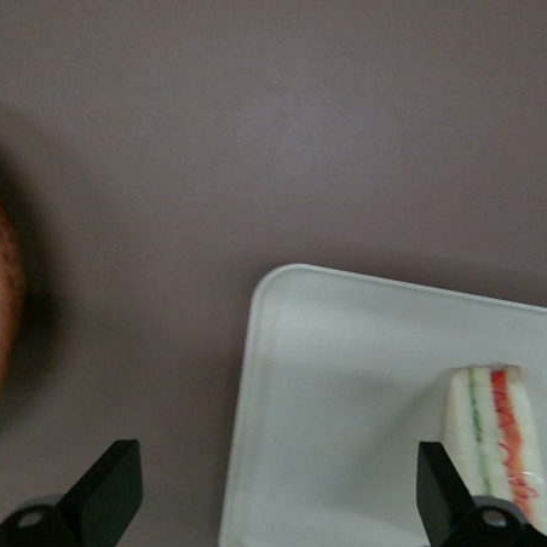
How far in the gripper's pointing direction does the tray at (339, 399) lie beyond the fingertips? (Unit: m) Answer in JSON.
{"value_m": 0.18}

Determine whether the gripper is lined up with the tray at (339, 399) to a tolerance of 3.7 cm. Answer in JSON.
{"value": false}

